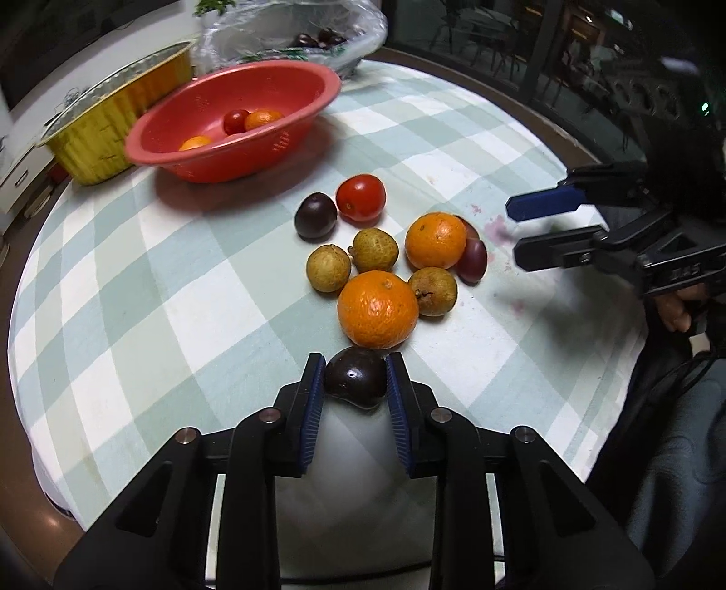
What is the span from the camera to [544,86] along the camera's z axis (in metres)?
1.291

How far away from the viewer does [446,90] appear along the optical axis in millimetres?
329

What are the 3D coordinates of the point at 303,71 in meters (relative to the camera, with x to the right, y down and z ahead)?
(-0.051, -0.221, 0.214)

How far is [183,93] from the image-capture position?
0.200 meters

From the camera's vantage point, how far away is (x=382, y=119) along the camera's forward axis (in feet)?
0.848

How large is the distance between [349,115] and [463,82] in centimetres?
197.7

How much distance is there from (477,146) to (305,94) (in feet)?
0.612

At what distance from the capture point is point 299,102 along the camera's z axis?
0.776 feet

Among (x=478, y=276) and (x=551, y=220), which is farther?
(x=551, y=220)

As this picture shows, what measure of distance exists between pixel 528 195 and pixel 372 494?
20.0cm

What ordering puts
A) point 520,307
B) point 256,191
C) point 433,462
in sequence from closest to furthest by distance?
1. point 433,462
2. point 520,307
3. point 256,191

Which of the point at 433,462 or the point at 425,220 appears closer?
the point at 433,462

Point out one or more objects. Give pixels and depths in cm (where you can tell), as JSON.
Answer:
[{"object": "yellow foil tray", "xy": [113, 122]}, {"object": "large orange", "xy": [378, 308], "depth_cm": 12.3}, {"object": "round table", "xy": [136, 290], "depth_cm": 15.3}, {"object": "dark plum", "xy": [355, 378], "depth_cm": 11.1}, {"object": "red colander bowl", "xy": [236, 122], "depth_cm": 21.3}]

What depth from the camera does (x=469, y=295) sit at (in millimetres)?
165

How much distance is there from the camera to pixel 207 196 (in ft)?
0.639

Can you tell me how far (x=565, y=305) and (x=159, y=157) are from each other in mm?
305

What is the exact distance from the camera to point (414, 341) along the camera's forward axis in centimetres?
15.0

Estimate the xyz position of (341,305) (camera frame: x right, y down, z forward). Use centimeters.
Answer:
(-0.6, 0.7, 12.9)
